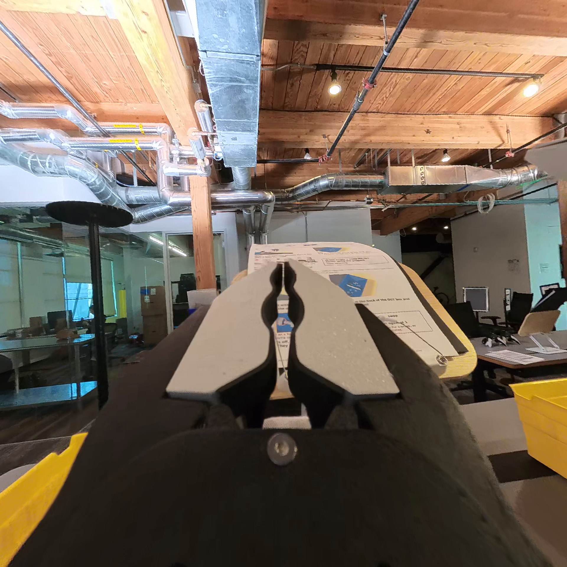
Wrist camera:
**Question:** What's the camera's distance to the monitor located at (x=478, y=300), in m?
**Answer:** It's roughly 3.09 m from the lens.

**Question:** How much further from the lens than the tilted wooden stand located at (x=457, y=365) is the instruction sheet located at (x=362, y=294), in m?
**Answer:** Approximately 0.08 m.

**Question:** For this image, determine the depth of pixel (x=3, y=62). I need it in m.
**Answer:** Around 2.03 m.

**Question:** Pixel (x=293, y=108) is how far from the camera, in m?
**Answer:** 2.77 m.

